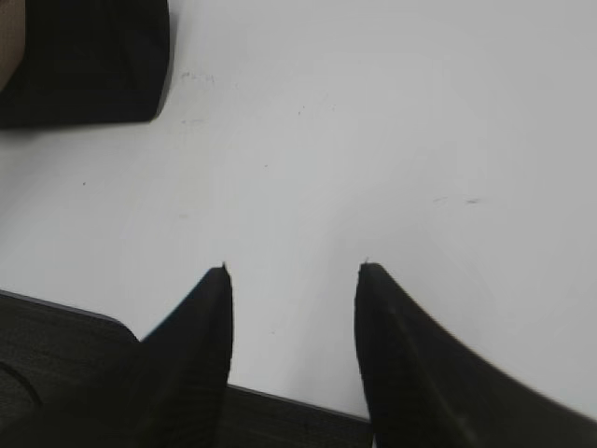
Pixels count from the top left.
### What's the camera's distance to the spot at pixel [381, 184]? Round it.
37 cm

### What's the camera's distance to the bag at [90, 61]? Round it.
36 cm

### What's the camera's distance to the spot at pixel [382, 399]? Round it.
10 cm

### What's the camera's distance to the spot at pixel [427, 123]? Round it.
40 cm

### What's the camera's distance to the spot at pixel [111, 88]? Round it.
38 cm

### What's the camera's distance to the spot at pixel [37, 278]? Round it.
34 cm

